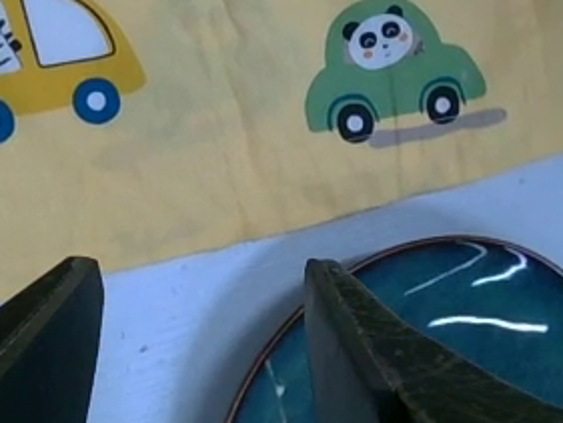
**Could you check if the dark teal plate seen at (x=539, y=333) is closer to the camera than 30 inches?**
yes

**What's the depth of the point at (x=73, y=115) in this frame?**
about 11.8 inches

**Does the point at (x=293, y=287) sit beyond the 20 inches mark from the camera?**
no

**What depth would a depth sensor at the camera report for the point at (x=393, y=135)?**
about 13.9 inches

